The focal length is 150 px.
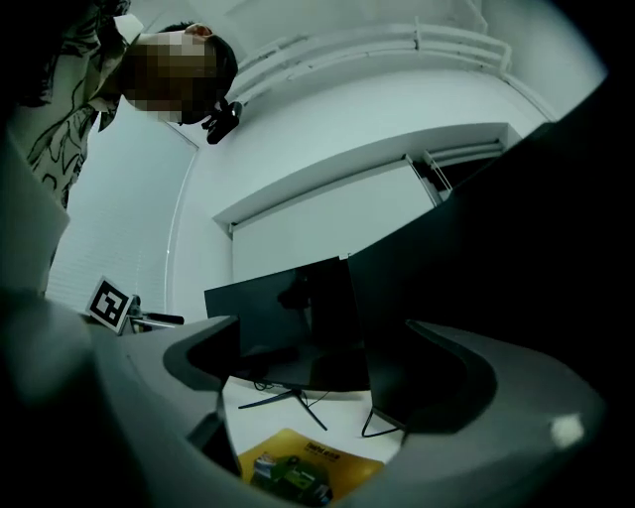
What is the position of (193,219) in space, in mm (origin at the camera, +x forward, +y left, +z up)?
(796, 796, 193)

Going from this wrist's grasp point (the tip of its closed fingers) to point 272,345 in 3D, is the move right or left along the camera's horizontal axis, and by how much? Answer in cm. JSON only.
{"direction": "left", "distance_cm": 12.7}

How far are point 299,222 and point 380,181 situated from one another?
50.1 cm

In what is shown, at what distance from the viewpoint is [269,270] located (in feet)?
2.727

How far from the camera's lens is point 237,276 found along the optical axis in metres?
0.911

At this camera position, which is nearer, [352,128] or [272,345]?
[272,345]

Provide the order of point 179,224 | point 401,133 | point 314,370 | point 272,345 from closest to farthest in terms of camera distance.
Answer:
1. point 314,370
2. point 272,345
3. point 401,133
4. point 179,224

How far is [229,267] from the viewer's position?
992 millimetres

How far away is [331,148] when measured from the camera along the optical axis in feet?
2.304

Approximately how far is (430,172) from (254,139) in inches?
52.78

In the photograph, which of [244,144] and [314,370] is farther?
[244,144]

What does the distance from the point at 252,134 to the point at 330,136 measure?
866 mm

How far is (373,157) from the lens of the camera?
70.4 centimetres

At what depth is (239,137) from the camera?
1198 millimetres

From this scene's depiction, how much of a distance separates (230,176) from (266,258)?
29.23 inches

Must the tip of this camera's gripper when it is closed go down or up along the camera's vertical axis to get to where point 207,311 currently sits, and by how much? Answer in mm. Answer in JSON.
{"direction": "down", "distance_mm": 199}

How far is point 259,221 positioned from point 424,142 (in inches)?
43.36

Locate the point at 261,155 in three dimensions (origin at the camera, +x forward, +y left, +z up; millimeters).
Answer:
(923, 398, 670)

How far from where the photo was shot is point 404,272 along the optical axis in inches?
6.60

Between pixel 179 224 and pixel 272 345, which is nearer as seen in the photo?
pixel 272 345

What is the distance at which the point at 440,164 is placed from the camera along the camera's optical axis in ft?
2.151

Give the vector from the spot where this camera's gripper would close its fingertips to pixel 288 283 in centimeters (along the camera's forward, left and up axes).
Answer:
(29.4, 7.4, -3.9)

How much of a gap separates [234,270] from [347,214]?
0.804 metres

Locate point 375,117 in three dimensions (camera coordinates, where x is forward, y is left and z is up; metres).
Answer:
(0.668, -0.335, 0.765)

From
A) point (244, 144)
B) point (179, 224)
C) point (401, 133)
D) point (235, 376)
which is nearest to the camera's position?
point (235, 376)

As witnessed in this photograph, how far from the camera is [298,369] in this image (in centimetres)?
35.4

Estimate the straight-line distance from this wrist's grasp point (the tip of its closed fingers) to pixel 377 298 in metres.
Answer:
0.145
